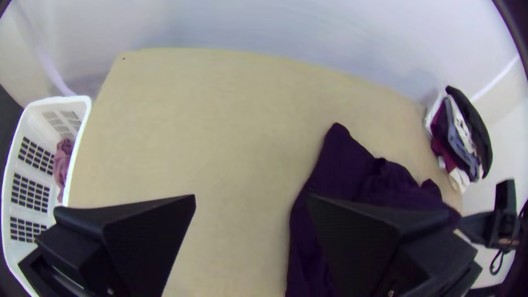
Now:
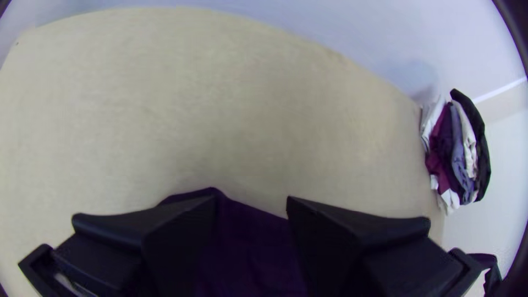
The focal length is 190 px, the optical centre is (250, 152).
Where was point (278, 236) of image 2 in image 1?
[329, 165]
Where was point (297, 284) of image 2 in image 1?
[342, 197]
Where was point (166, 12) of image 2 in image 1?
[255, 55]
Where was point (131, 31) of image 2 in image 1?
[238, 64]
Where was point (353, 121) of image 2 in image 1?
[365, 115]
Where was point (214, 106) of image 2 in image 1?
[293, 106]
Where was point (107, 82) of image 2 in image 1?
[235, 90]
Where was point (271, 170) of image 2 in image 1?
[322, 135]
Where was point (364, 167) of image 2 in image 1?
[375, 140]
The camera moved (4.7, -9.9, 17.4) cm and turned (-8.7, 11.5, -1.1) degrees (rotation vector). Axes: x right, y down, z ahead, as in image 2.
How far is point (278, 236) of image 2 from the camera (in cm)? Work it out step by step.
In image 1: (329, 165)
Lens distortion: too large to triangulate
Estimated depth ≈ 15.8 cm
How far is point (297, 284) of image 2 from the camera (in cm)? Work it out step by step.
In image 1: (342, 197)
Lens distortion: too large to triangulate
Estimated depth ≈ 15.2 cm
